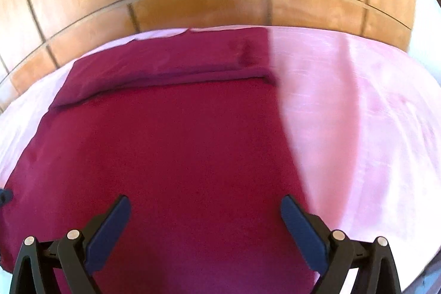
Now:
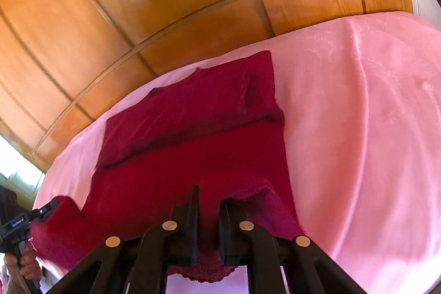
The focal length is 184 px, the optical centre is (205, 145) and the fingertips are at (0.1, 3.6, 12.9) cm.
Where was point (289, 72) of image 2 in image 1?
[286, 53]
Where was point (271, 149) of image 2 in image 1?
[265, 105]
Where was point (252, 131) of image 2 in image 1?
[245, 86]
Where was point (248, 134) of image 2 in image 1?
[240, 87]
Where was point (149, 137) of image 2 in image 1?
[121, 74]
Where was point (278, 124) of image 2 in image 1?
[273, 86]
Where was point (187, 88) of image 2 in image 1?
[174, 41]
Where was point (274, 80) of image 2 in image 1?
[270, 54]
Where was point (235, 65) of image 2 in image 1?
[230, 32]
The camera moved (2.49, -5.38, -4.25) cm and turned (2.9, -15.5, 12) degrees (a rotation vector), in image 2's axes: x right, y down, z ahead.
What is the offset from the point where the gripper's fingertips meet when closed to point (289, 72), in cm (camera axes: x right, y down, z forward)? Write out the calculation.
Match in image 1: (286, 53)
Lens distortion: too large to triangulate
Estimated depth ≈ 27.7 cm
Right of the camera ≈ 14.8 cm
Down from the camera ≈ -12.8 cm
From the fingertips = (right, down, depth) - fingertips = (14.8, -12.8, 27.7) - (0.1, 3.6, 12.9) = (14.7, -16.4, 14.8) cm
Would closing now pinch that exact spot? no
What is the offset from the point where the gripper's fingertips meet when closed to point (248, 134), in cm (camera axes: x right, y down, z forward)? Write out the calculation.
Match in image 1: (240, 87)
Lens distortion: small
Corrected for the turn = (240, 87) rotated by (-2.9, 15.5, -12) degrees = (281, 81)
Parallax in y = 81 - 134 = -53 px
Pixels from centre = 81 - 145 = -64 px
Depth = (focal length × move down - pixels from centre × move ahead) / parallax = (184 × (-5.38) - (-64) × (-4.25)) / (-53) = (-989.92 - 272) / (-53) = -1261.92 / (-53) = 23.8 cm
Right of the camera ≈ 5.8 cm
Down from the camera ≈ -1.5 cm
From the fingertips = (right, down, depth) - fingertips = (5.8, -1.5, 23.8) - (0.1, 3.6, 12.9) = (5.7, -5.1, 10.9) cm
Would closing now pinch that exact spot? no
